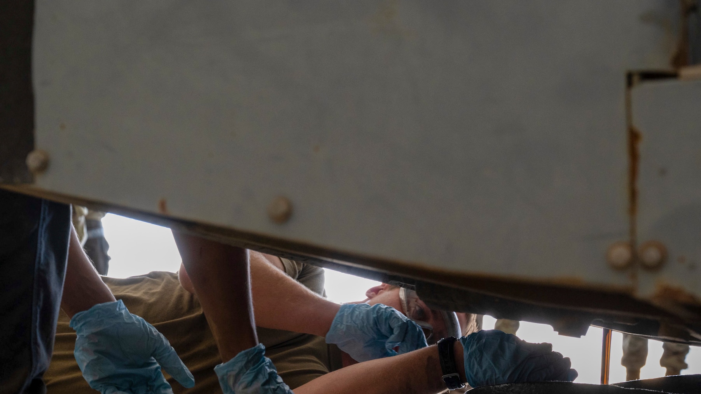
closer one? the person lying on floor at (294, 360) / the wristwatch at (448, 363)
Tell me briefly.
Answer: The wristwatch is closer.
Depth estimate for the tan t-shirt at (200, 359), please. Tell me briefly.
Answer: 1.78 m.
